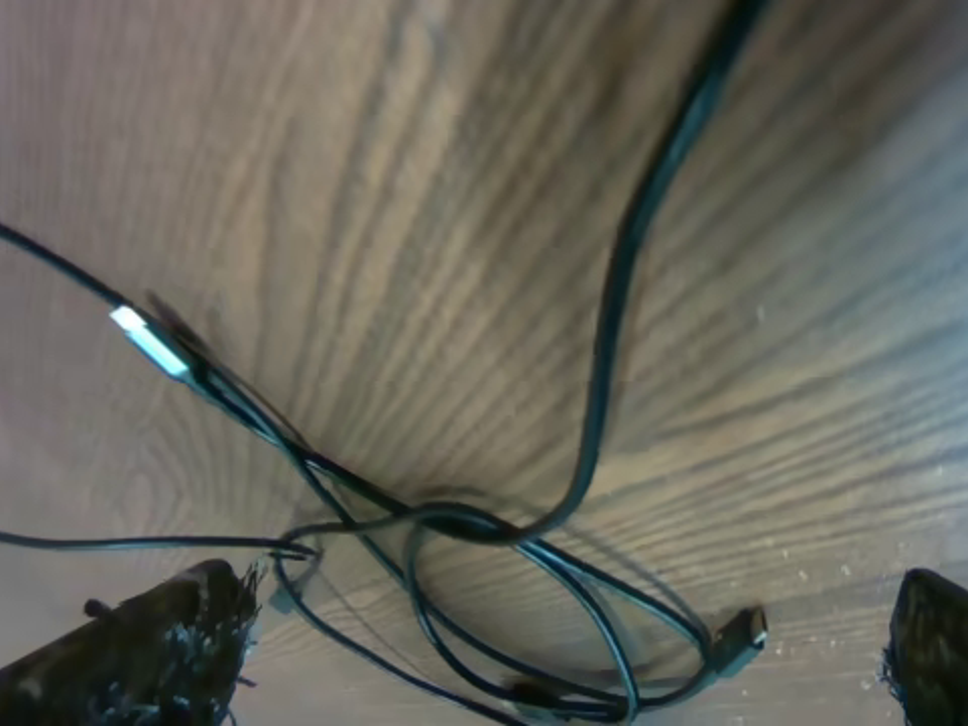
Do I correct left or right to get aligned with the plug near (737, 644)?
Right.
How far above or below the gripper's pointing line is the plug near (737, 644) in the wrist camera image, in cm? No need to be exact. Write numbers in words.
Down ten centimetres.
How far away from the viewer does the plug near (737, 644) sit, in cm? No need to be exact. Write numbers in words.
Twenty-one centimetres.
